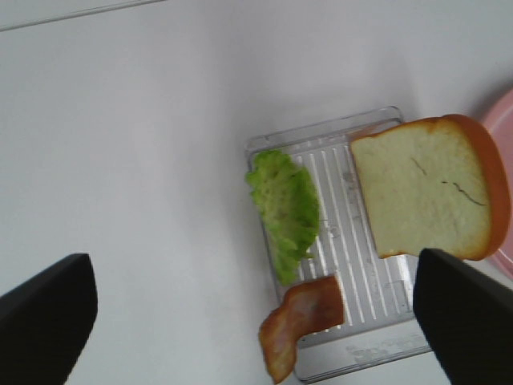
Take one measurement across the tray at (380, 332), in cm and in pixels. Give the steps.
Actual size ≈ 19.6 cm
Opposite edges: (321, 123), (374, 365)
Size in pixels = √((374 - 321)² + (365 - 123)²) = 248 px
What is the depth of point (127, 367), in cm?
35.0
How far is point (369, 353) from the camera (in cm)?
32.6
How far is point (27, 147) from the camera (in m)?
0.36
